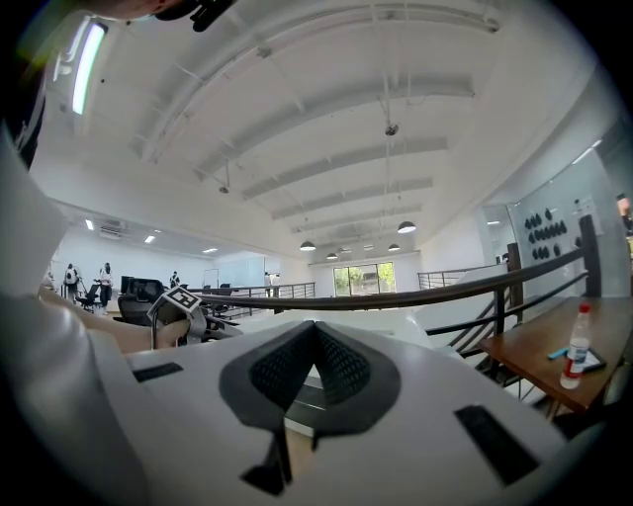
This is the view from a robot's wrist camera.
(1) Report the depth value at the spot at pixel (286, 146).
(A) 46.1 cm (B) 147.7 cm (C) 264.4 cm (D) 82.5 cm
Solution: (C) 264.4 cm
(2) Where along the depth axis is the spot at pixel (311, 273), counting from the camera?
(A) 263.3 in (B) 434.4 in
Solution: (A) 263.3 in
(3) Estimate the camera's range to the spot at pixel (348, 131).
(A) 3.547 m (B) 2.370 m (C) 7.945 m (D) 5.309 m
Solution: (B) 2.370 m
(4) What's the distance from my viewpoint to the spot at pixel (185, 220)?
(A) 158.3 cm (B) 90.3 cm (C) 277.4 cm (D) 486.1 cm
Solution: (C) 277.4 cm
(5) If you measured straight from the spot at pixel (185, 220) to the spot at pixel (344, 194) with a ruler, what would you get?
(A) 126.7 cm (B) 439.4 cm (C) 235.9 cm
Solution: (B) 439.4 cm
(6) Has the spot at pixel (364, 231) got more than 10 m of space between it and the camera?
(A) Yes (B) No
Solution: (B) No
